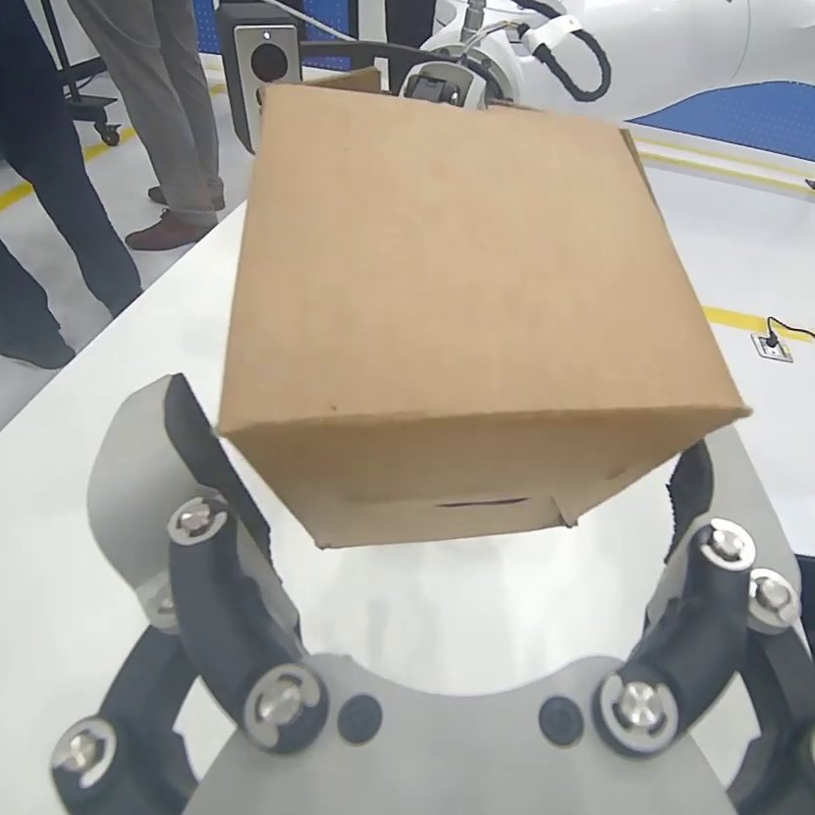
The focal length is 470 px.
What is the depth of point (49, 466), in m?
0.314
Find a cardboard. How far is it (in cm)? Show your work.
Pixel: (469, 338)
Endpoints: (233, 307), (723, 362)
Size in the image = √((723 - 233)² + (362 - 307)²) = 493 px
Physical size ≈ 8.1 cm
Distance = focal length · physical size / size in the image = 470 · 8.1 / 493 = 7.7 cm
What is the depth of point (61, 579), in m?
0.266
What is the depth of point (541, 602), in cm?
30.8
